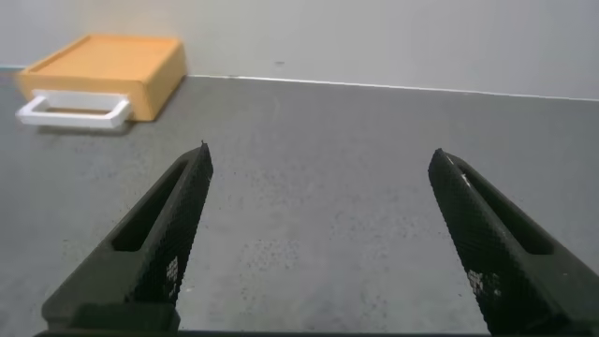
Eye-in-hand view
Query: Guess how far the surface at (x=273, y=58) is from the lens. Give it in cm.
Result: 66.5 centimeters.
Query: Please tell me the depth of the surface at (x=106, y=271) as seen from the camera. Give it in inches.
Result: It's about 2.7 inches away.
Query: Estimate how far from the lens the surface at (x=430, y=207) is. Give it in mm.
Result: Close to 405 millimeters.
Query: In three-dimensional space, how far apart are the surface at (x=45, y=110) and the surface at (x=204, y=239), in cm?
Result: The distance is about 37.4 centimeters.
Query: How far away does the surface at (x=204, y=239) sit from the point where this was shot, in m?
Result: 0.346 meters or so.
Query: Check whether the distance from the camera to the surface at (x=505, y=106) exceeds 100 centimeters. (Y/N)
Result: N
